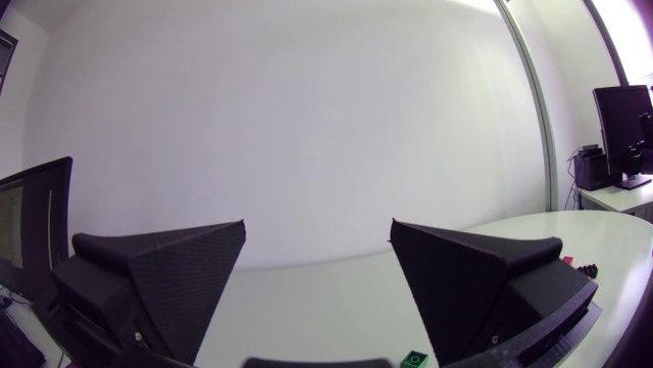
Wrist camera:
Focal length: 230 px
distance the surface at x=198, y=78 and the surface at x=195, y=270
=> Around 909 millimeters
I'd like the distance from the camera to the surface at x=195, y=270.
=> Around 66 millimeters
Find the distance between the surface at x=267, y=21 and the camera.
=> Around 807 millimeters
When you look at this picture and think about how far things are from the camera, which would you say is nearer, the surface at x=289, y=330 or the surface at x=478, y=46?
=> The surface at x=289, y=330
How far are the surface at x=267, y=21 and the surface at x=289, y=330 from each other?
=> Around 1026 millimeters
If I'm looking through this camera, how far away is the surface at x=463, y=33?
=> Around 878 millimeters
